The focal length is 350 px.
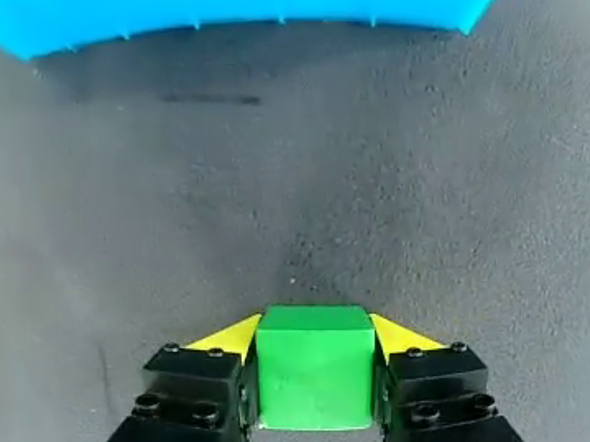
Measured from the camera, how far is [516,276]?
102mm

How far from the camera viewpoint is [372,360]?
0.084 m

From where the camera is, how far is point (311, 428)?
83 mm

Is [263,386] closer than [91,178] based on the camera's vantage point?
Yes

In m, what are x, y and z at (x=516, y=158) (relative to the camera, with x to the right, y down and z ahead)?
(0.078, -0.021, 0.103)

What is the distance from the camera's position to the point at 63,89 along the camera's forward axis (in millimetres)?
122

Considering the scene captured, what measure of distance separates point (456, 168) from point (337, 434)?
0.334 feet

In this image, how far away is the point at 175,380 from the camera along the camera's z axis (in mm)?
72

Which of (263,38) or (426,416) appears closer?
(426,416)

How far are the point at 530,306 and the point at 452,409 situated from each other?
63 mm

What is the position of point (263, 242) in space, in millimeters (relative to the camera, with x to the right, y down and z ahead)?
(-10, 7, 111)

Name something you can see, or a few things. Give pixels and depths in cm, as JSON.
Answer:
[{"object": "green cube", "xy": [314, 367], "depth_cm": 8.5}]

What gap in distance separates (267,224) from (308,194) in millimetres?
16

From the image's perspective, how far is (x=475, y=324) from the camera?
0.103m

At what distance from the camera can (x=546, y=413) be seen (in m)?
0.097

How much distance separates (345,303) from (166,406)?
63 millimetres

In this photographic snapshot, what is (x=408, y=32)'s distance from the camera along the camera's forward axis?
109 millimetres

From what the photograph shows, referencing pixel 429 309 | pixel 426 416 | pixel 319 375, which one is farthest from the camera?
pixel 429 309
